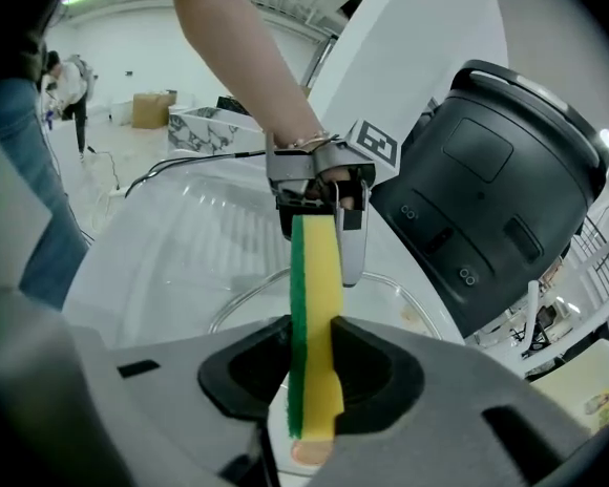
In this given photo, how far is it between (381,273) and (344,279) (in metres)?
0.146

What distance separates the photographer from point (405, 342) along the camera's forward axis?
0.062 m

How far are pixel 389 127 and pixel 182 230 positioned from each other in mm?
492

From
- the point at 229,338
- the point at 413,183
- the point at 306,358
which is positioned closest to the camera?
the point at 229,338

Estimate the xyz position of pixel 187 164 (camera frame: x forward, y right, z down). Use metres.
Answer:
(0.229, -0.211, -0.139)

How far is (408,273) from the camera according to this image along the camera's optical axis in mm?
270

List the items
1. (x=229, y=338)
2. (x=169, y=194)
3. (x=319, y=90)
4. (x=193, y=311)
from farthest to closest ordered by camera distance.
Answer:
(x=319, y=90) > (x=169, y=194) > (x=193, y=311) > (x=229, y=338)

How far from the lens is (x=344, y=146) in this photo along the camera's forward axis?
0.462 feet

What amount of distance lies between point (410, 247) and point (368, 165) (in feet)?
1.198

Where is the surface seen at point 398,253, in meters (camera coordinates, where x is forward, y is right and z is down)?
(0.300, 0.196, 0.022)

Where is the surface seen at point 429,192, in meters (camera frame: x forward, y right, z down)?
(0.349, 0.341, -0.137)

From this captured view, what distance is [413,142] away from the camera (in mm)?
404

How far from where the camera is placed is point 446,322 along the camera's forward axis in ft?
0.643

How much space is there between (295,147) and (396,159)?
0.389 ft

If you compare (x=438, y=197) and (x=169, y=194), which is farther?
(x=438, y=197)

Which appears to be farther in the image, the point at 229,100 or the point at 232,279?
the point at 229,100

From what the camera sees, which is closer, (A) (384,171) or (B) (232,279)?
(A) (384,171)

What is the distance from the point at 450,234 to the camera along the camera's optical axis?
0.311m

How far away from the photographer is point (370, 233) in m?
0.336

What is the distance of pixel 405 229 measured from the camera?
0.413m

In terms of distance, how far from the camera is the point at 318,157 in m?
0.148

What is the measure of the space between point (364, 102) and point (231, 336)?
0.446 meters

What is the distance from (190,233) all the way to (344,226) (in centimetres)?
20.6
